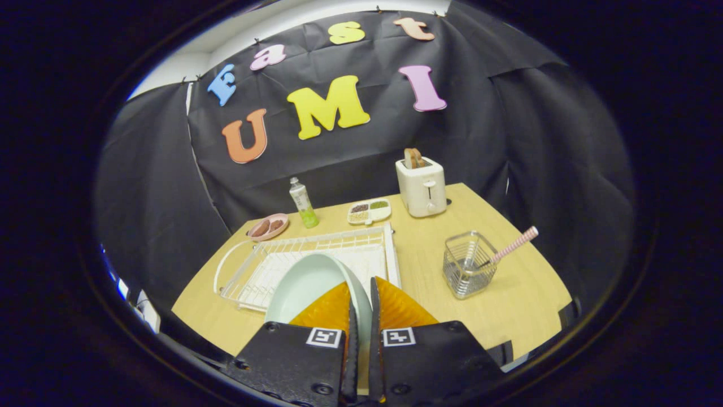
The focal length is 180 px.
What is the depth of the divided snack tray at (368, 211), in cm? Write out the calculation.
True size ≈ 16.9 cm
Edge pixels: (347, 216), (390, 208)
Size in pixels = √((390 - 347)² + (216 - 208)²) = 44 px
Distance from the camera = focal length × true size / size in pixels = 180 × 16.9 / 44 = 69.1 cm
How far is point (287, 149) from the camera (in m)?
0.780
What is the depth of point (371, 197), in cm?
89.6
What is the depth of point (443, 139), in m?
0.759
